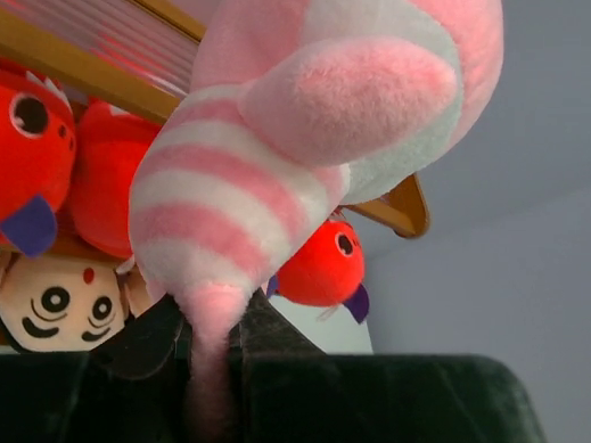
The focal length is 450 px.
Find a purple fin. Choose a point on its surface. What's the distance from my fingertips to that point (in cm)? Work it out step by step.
Where the fingertips would meet: pixel (220, 271), depth ~ 14.9 cm
Purple fin: pixel (31, 228), depth ~ 25.4 cm
Forward = object depth - fingertip depth = 25.4 - 14.9 = 10.5 cm
Right of the fingertips ~ -11.2 cm
Down from the fingertips ~ -1.3 cm
Total distance = sqrt(forward**2 + right**2 + down**2) = sqrt(10.5**2 + (-11.2)**2 + (-1.3)**2) = 15.4 cm
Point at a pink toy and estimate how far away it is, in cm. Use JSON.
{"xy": [350, 59], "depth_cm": 9.8}
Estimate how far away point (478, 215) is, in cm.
83.4
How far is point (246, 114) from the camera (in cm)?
10.9
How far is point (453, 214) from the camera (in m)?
0.817
